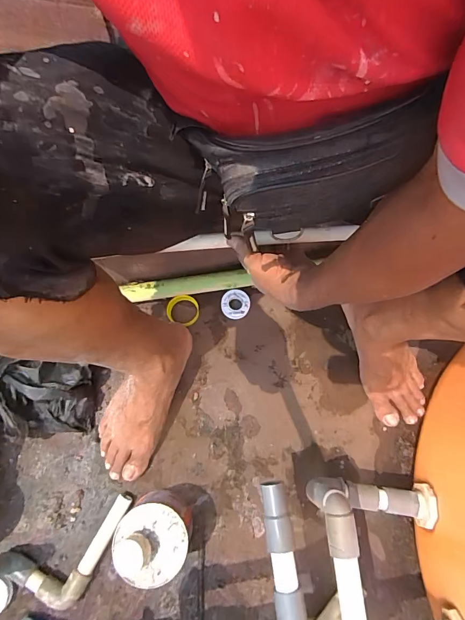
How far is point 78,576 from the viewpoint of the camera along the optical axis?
54.2 cm

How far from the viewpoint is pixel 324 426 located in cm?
63.7

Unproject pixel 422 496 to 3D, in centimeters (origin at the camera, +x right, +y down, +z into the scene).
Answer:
(26.8, 26.4, 52.2)

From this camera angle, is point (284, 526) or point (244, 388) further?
point (244, 388)

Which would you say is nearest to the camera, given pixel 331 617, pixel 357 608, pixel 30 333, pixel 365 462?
pixel 30 333

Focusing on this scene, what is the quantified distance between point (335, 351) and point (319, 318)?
0.221 feet

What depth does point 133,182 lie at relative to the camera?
297mm

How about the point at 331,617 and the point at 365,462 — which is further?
the point at 365,462

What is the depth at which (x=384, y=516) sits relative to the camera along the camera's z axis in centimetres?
59.8

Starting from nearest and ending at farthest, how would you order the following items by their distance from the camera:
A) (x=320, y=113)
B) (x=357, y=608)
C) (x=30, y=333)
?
(x=320, y=113)
(x=30, y=333)
(x=357, y=608)

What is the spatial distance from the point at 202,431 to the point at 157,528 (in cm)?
16.1

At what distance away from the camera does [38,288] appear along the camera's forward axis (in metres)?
0.302

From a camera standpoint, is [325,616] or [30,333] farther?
[325,616]

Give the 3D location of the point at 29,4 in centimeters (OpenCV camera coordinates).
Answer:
(-39.3, -59.4, 71.1)

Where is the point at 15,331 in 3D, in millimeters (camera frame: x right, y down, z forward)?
(-186, 18, 319)

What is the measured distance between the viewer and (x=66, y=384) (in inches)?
22.72

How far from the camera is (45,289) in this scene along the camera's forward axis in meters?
0.310

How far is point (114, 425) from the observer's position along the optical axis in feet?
1.956

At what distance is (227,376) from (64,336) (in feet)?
1.130

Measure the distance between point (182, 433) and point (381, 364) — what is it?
13.64 inches

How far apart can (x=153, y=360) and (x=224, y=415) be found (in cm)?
18.1

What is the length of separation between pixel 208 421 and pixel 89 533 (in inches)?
9.60

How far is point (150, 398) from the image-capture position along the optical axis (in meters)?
0.567
